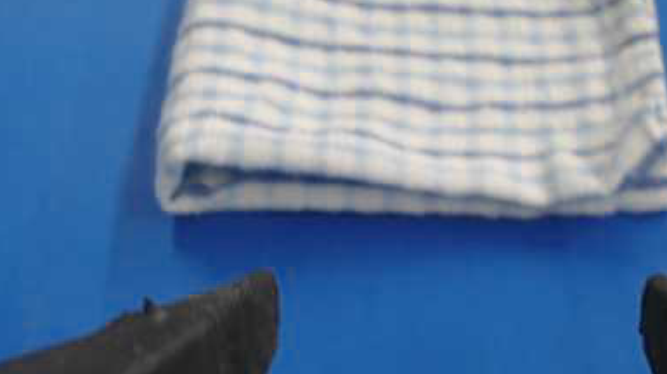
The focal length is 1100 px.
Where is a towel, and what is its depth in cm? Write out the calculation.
Position in the image: (349, 77)
Edge pixels: (170, 74), (663, 72)
Span in pixels = √((663 − 170)² + (74 − 72)²) = 493 px
True span ≈ 17.3 cm
Depth = focal length × true span ÷ span in pixels = 1100 × 17.3 ÷ 493 = 38.6 cm
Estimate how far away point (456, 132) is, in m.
0.389
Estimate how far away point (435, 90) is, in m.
0.402
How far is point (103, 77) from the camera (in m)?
0.412
